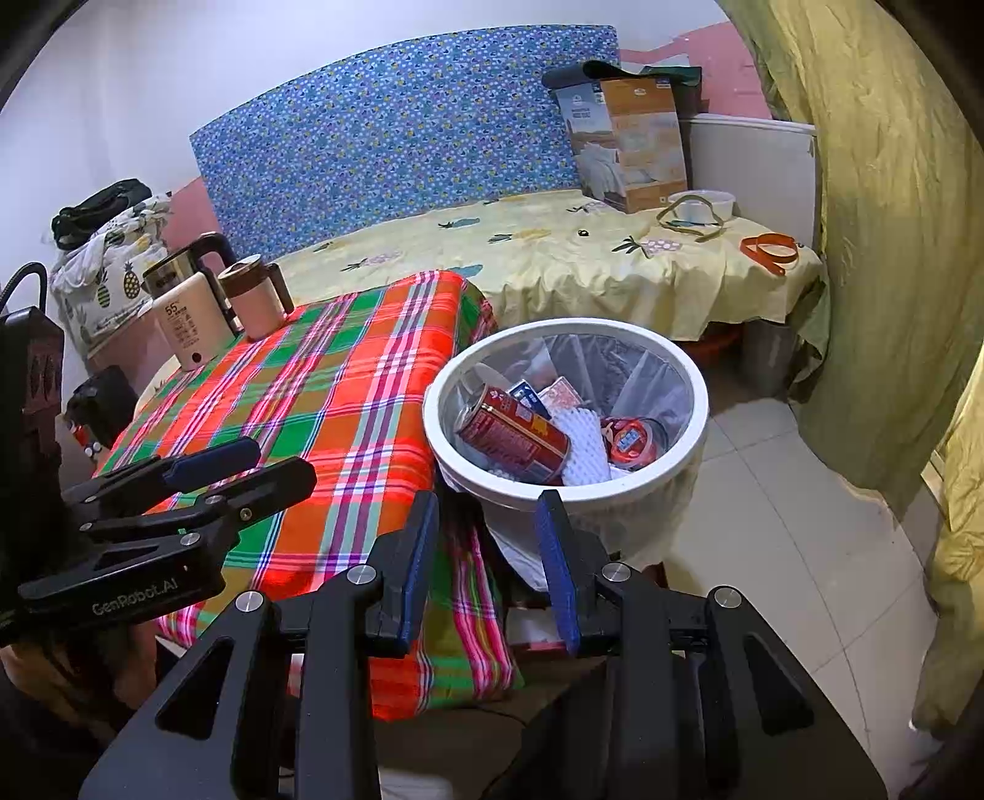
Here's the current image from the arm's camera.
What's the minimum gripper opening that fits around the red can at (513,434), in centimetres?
I'd put it at 5.3 cm.

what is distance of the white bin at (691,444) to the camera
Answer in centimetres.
23.0 cm.

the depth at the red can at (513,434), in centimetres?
I'd estimate 28.5 cm.

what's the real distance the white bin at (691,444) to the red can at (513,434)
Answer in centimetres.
approx 13.1 cm

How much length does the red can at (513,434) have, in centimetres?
I make the red can at (513,434) about 8.9 cm.

